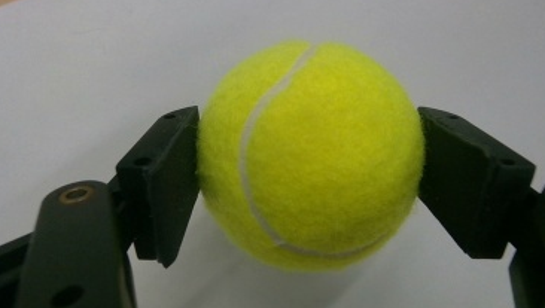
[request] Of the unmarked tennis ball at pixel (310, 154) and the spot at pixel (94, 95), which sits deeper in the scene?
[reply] The spot at pixel (94, 95)
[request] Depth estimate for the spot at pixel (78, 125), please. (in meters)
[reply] ~0.150 meters
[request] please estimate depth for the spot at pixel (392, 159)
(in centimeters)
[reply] ~8.7 centimeters
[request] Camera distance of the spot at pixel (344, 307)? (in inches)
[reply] ~5.1 inches
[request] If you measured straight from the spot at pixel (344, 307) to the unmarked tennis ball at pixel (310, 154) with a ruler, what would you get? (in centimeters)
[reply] ~8.0 centimeters
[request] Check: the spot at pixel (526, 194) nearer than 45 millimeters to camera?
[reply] Nope
